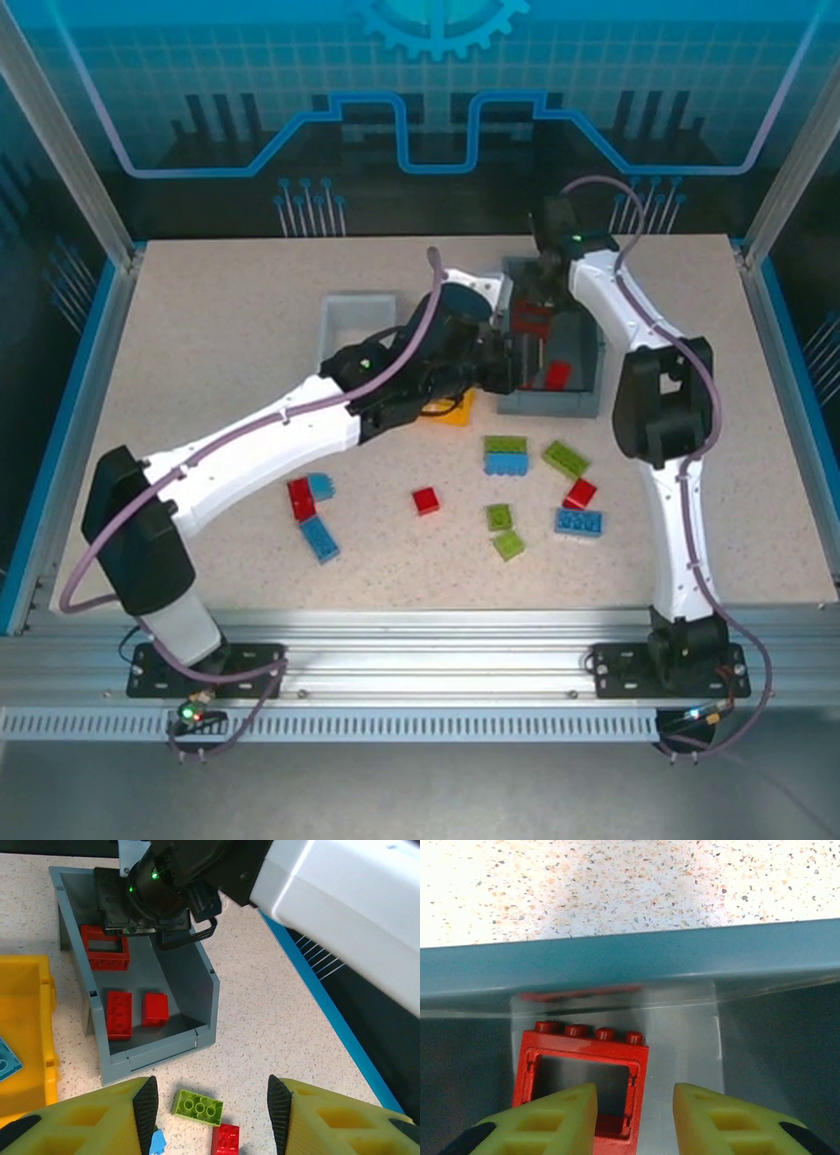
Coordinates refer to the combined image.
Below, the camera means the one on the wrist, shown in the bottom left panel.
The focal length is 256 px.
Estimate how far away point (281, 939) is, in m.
0.629
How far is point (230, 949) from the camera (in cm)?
52.6
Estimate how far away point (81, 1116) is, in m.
0.068
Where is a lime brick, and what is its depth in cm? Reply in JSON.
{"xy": [197, 1107], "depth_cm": 33.7}
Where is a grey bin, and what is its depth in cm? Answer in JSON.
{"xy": [210, 997], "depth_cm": 32.9}
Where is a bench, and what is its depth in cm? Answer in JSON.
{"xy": [275, 1037], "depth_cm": 47.1}
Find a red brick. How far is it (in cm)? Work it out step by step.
Location: (224, 1141)
Endpoints: (212, 1138), (239, 1138)
Size in pixels = 239 - 212 = 27 px
Real size: about 3.5 cm
Depth = focal length * real size / size in pixels = 256 * 3.5 / 27 = 33.2 cm
